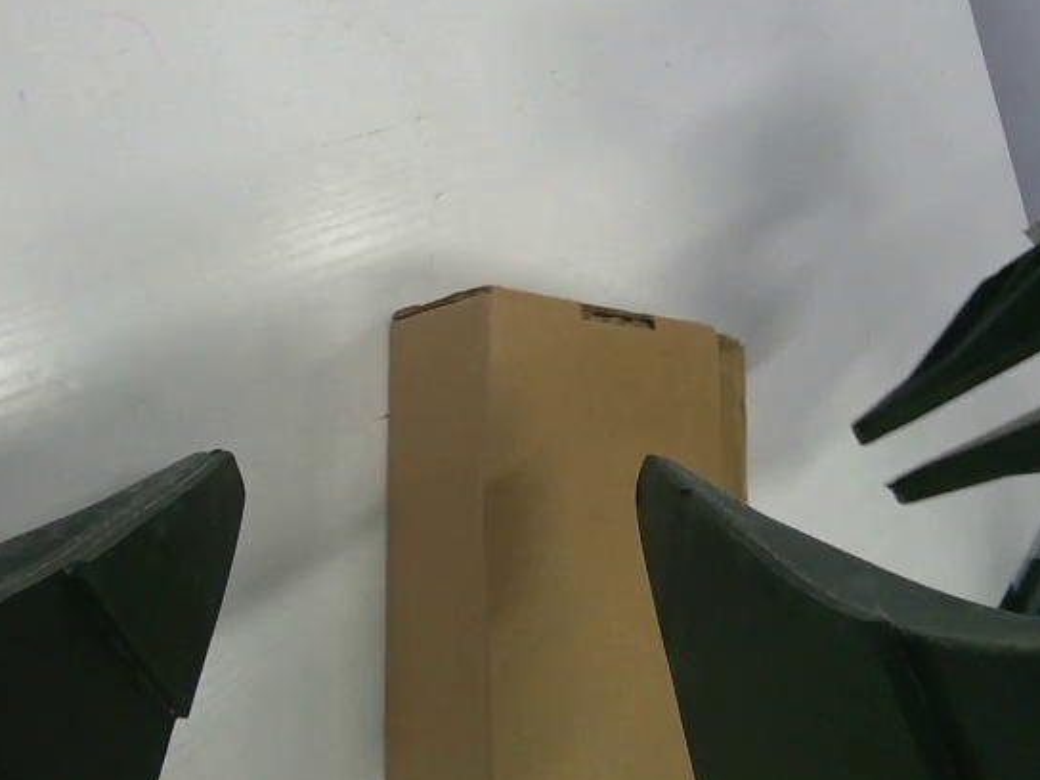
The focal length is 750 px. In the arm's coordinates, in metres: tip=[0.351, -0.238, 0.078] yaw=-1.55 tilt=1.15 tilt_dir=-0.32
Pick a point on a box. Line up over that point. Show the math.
Box: at (534, 721)
Going straight down, the gripper lands at: (295, 472)
Gap right in the picture ≈ 0.043 m
Gap up in the picture ≈ -0.061 m
Picture right, in the arm's axes = (cos(yaw), sin(yaw)) = (cos(-1.55), sin(-1.55)) = (0.021, -1.000)
Picture up, in the arm's axes = (-sin(yaw), cos(yaw)) = (1.000, 0.021)
Move = gap right · picture right + gap up · picture up = 0.043 · (0.021, -1.000) + (-0.061) · (1.000, 0.021) = (-0.060, -0.044) m
Goal = tip + move = (0.351, -0.238) + (-0.060, -0.044) = (0.291, -0.282) m
Length of the move = √((-0.060)² + (-0.044)²) = 0.074 m
Lined up already (within 0.02 m)? 0.074 ≥ 0.02, so no
